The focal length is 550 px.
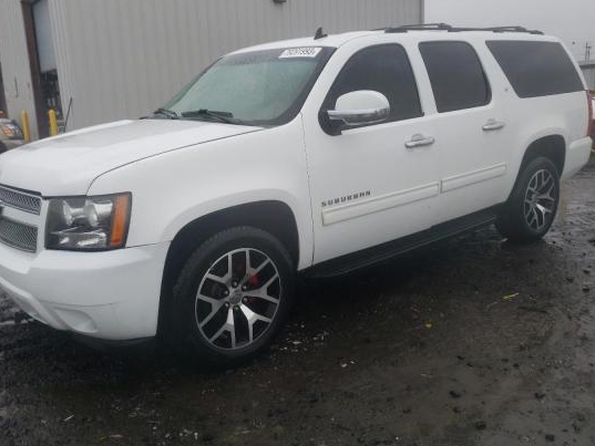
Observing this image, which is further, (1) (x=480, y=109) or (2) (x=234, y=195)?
(1) (x=480, y=109)

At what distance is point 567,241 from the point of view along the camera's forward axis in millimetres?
5436

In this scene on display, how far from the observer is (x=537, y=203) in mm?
5185

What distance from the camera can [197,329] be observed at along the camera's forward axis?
295 centimetres

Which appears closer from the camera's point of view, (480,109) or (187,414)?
(187,414)

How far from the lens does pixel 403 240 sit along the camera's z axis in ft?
13.2

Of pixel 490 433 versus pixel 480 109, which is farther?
pixel 480 109

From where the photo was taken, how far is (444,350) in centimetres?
333

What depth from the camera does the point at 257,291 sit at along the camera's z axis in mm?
3198

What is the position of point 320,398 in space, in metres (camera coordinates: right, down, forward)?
(0.12, 0.90, 2.84)

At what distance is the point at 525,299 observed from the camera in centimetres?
405

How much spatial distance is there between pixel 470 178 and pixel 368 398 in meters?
2.18

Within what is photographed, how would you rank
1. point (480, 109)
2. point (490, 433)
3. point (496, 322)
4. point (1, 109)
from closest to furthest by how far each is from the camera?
point (490, 433)
point (496, 322)
point (480, 109)
point (1, 109)

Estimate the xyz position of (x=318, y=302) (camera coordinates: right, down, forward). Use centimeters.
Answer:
(16, 59, 414)

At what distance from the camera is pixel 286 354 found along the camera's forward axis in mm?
3334

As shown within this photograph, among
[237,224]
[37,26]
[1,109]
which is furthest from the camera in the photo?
[1,109]

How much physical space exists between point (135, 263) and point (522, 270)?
10.9 feet

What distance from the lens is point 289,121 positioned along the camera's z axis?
3.27 m

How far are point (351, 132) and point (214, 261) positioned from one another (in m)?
1.22

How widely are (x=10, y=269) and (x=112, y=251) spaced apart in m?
0.66

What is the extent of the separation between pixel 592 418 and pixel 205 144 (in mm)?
2315

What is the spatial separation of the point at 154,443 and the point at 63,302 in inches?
31.0

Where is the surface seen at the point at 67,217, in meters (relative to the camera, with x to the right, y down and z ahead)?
(-1.12, -0.03, 2.67)
